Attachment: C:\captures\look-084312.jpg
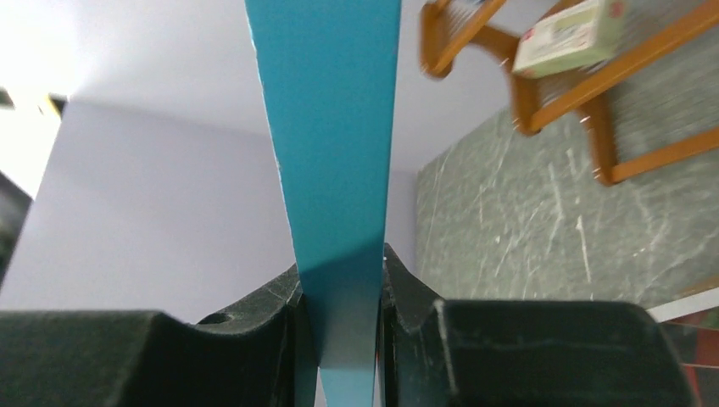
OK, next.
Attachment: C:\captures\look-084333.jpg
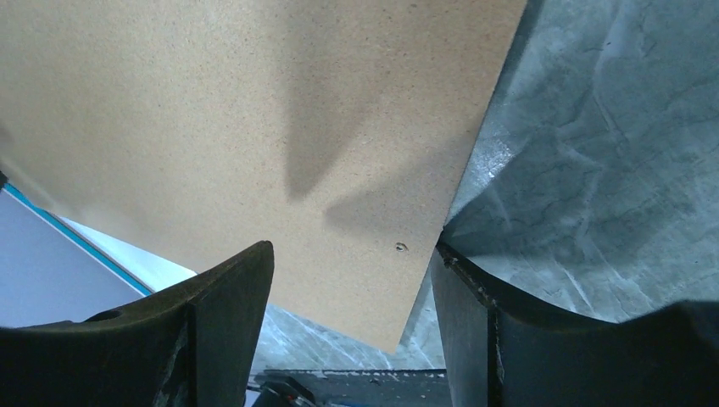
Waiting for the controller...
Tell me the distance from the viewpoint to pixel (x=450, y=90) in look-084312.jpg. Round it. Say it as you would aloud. Seventy-three centimetres
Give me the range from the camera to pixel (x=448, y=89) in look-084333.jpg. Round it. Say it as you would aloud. Nine centimetres
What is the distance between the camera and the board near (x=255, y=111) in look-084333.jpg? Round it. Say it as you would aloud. Thirteen centimetres
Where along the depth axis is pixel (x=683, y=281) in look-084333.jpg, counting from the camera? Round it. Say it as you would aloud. Ten centimetres
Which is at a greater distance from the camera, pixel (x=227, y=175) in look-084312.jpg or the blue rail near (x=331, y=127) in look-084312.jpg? Pixel (x=227, y=175) in look-084312.jpg
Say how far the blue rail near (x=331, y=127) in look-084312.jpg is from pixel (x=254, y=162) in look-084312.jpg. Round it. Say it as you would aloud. Ninety-two centimetres
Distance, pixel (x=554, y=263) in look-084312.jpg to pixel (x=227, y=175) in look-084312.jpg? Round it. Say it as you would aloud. Seventy-three centimetres
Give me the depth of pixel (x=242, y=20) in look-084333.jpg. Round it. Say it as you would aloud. Eleven centimetres
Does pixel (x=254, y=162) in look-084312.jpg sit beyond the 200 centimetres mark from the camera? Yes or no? No
